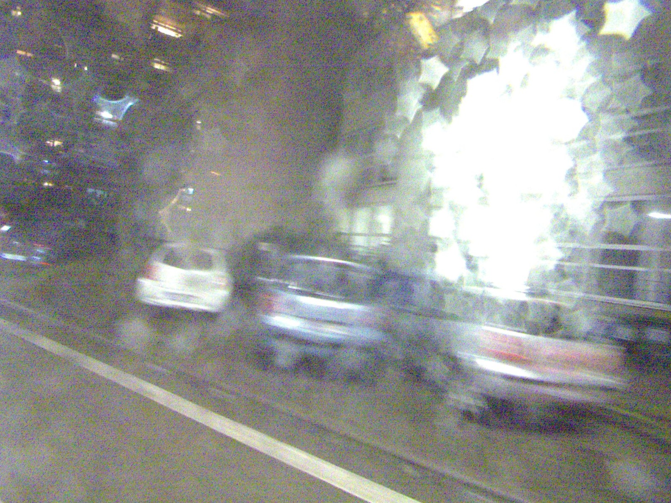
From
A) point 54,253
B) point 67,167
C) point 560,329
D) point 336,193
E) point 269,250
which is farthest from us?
point 67,167

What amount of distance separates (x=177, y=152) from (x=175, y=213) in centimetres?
391

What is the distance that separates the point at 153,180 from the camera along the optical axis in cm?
3632

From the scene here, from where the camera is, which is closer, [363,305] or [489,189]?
[363,305]

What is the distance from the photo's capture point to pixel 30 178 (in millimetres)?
24484

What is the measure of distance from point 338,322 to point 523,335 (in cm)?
215

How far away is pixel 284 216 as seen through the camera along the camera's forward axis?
74.6 feet

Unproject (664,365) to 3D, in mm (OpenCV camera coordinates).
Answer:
(6644, 2208, 8122)

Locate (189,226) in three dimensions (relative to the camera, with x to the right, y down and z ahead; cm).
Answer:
(-707, -118, 2027)

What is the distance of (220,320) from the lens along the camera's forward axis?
27.4 ft

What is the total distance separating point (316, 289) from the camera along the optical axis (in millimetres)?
5186

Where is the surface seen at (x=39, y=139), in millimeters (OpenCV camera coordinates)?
(-17069, -6201, 24524)

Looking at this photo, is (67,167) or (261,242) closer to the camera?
(261,242)

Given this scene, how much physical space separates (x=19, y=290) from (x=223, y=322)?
12.8ft

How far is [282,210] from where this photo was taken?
22688mm

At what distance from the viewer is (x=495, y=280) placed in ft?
50.3

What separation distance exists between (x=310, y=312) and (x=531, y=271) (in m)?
11.0

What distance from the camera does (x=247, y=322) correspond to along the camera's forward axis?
9336 mm

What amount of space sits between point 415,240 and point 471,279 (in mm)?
7313

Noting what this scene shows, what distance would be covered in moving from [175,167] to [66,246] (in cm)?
1403

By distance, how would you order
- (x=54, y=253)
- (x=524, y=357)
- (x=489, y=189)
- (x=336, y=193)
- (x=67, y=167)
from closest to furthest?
(x=524, y=357)
(x=54, y=253)
(x=489, y=189)
(x=336, y=193)
(x=67, y=167)

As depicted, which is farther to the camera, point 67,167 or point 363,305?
point 67,167

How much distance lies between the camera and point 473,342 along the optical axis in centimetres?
460
